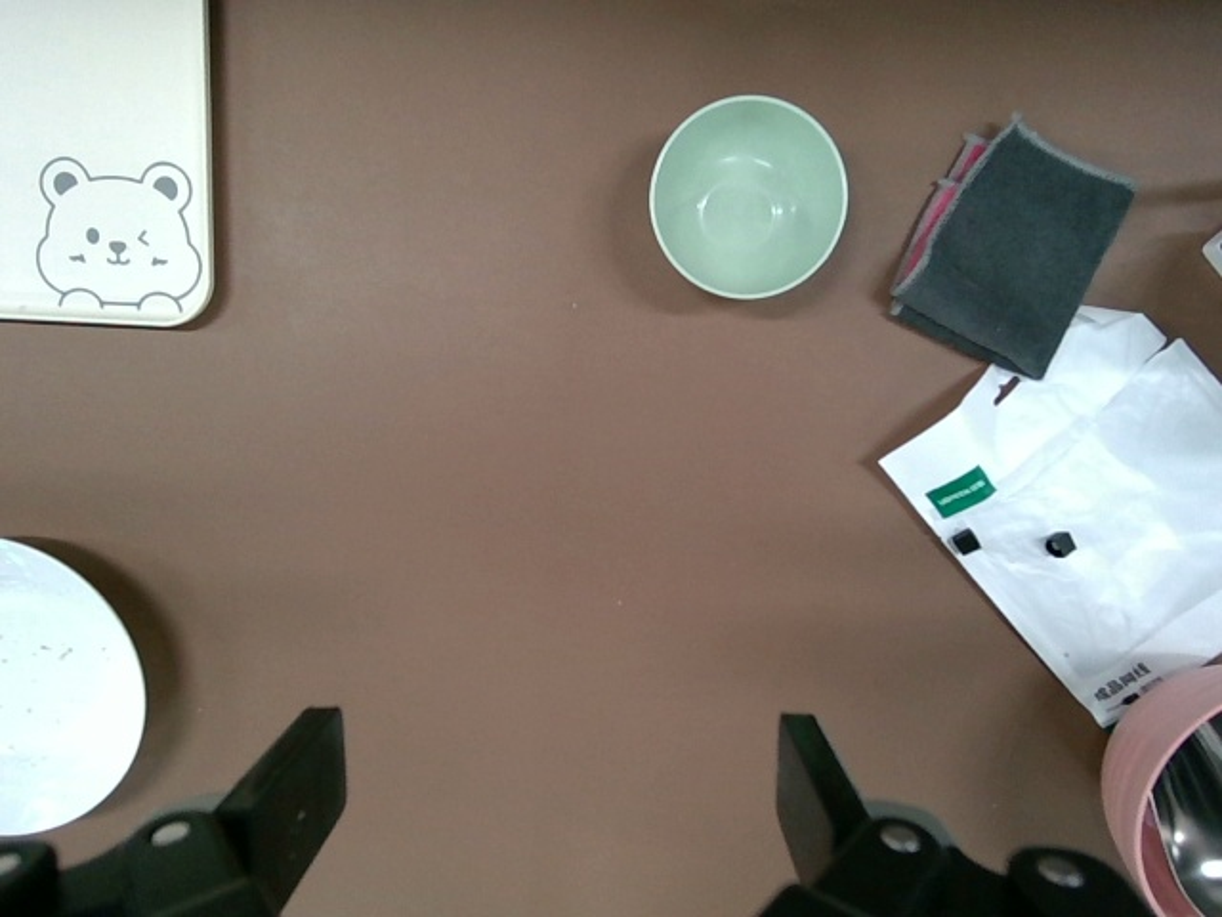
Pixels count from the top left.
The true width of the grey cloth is 4.3 inches.
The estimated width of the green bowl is 4.8 inches.
